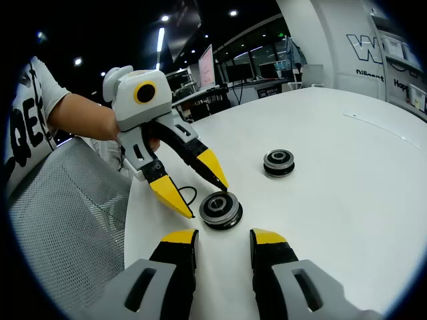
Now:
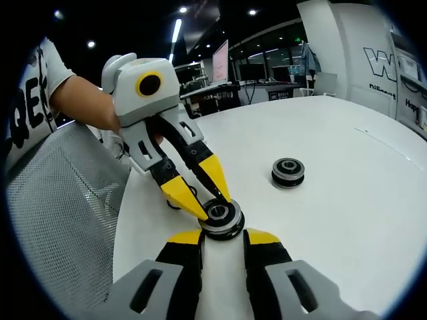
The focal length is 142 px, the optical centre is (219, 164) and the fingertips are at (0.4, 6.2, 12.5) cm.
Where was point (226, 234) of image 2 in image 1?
[225, 224]
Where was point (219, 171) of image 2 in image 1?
[216, 162]
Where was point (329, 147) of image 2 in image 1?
[318, 134]
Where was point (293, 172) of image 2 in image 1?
[283, 161]
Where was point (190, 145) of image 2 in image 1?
[187, 142]
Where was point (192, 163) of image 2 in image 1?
[190, 158]
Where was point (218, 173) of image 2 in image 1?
[215, 163]
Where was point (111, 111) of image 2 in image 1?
[111, 121]
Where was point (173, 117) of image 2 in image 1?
[169, 121]
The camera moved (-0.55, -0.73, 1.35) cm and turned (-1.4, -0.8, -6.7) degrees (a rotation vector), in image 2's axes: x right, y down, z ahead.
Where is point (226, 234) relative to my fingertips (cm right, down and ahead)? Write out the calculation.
Same point in image 1: (225, 224)
Lens distortion: too large to triangulate
Depth ≈ 11.3 cm
Right of the camera ≈ 0.5 cm
Down from the camera ≈ 6.2 cm
Offset = (right, down, depth) - fingertips = (0.5, 6.2, 11.3) - (0.4, 6.2, 12.5) = (0.1, 0.0, -1.2) cm
Would the fingertips close on that exact spot? yes
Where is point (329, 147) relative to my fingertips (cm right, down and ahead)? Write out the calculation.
Same point in image 1: (318, 134)
Lens distortion: too large to triangulate
Depth ≈ 20.5 cm
Right of the camera ≈ 20.6 cm
Down from the camera ≈ -3.2 cm
Offset = (right, down, depth) - fingertips = (20.6, -3.2, 20.5) - (0.4, 6.2, 12.5) = (20.2, -9.4, 8.0) cm
Would the fingertips close on that exact spot? no
